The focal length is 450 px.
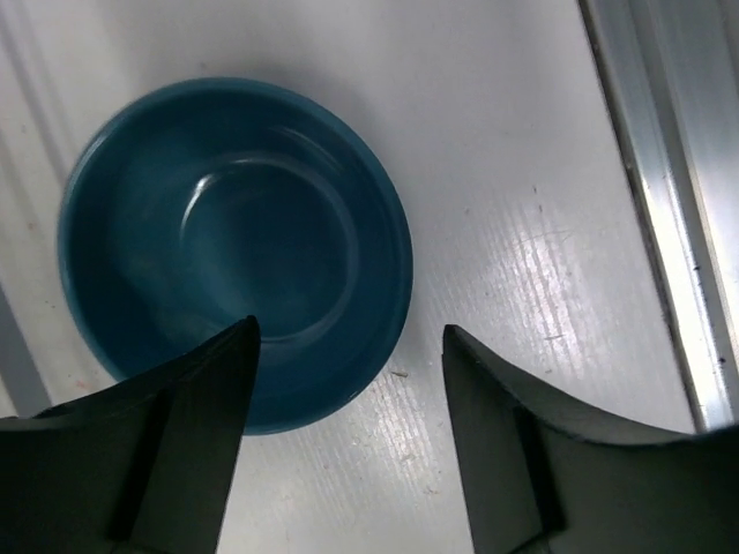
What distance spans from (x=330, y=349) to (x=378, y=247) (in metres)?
0.04

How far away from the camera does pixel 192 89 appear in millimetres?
137

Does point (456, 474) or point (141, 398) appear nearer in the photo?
point (141, 398)

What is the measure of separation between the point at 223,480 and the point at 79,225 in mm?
97

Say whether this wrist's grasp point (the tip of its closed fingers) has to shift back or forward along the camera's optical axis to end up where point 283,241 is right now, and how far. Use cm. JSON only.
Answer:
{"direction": "forward", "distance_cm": 3.1}

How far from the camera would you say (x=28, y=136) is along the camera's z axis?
18.3 cm

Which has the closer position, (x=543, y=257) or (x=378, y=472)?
(x=543, y=257)

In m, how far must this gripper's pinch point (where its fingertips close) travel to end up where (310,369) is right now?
0.03

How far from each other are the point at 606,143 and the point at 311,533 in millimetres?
212

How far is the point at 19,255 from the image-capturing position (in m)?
0.19

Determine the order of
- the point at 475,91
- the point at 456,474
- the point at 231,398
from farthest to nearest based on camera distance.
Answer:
the point at 456,474 > the point at 475,91 > the point at 231,398

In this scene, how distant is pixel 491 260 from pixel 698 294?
8.3 cm

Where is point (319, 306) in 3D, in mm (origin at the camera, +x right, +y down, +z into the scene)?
(-20, 11, 183)

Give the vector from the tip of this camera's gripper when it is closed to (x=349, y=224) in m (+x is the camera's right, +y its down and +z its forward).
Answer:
(-0.001, -0.039, 0.025)

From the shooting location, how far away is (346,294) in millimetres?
180

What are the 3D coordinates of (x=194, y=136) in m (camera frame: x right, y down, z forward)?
(-0.060, -0.050, 0.156)

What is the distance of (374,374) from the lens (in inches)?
6.11

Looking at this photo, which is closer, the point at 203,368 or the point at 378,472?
the point at 203,368

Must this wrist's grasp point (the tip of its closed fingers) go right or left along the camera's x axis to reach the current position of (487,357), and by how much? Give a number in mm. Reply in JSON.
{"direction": "right", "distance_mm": 35}

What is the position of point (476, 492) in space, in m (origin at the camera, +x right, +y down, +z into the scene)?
(0.025, 0.049, 0.103)

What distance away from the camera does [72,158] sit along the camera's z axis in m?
0.18

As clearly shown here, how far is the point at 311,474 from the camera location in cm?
20.5

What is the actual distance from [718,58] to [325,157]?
14.5 cm

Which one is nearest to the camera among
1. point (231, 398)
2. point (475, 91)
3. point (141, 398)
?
point (141, 398)

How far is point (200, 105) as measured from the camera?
0.470 ft

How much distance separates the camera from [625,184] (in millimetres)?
171

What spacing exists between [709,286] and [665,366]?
3.6cm
